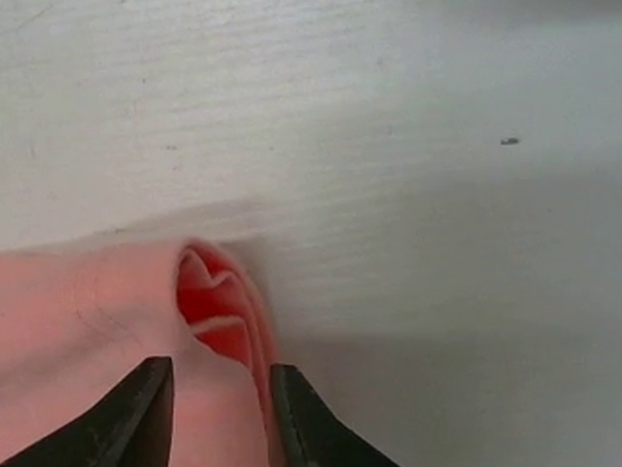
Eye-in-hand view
1. What distance is pixel x=587, y=390 from the camera at, in inches?
around 7.5 in
2. Tell me how far it is between pixel x=512, y=76 and pixel x=426, y=156. In inches, please.
around 1.1 in
3. How far away from the viewer does pixel x=231, y=34 sit, in inches?
around 7.1 in
4. In this picture, how far from the camera is pixel x=86, y=283, in inches?
around 7.7 in
5. What's the distance from my viewpoint to pixel x=295, y=18, in inches?
around 7.1 in
6. Compute the depth of pixel x=512, y=76 in camera coordinates. In inches, please.
around 6.9 in
7. Pixel x=426, y=156 is how far from the camera, in inches?
around 7.2 in
